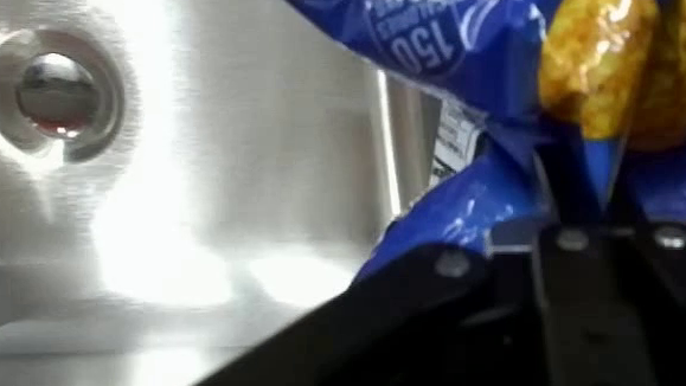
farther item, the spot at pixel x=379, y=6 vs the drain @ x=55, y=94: The drain @ x=55, y=94.
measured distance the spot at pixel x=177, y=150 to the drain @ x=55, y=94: 66 mm.
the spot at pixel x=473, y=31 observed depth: 140 mm.
